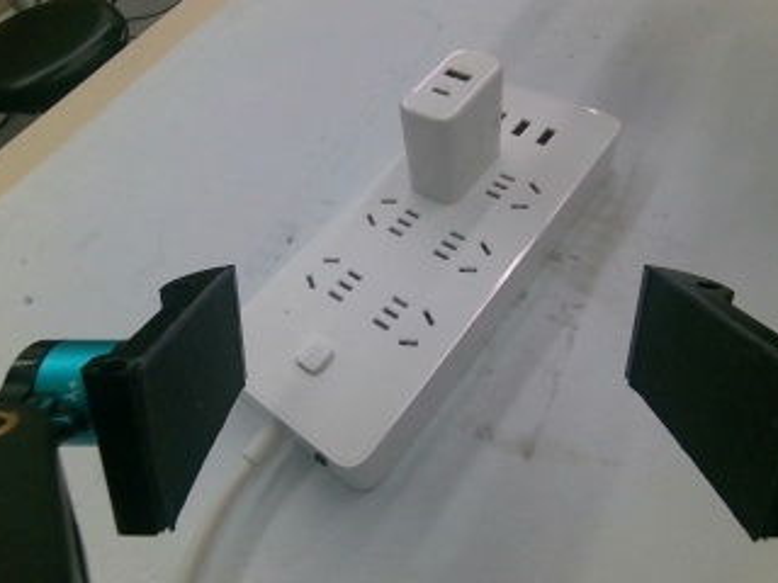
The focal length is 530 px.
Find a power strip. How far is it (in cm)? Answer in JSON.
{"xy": [368, 324], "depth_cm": 21.6}
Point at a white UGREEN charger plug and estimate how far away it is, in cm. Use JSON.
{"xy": [450, 105], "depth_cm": 21.3}
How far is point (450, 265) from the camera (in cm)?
22.7
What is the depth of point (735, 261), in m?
0.243
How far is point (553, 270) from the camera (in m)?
0.254
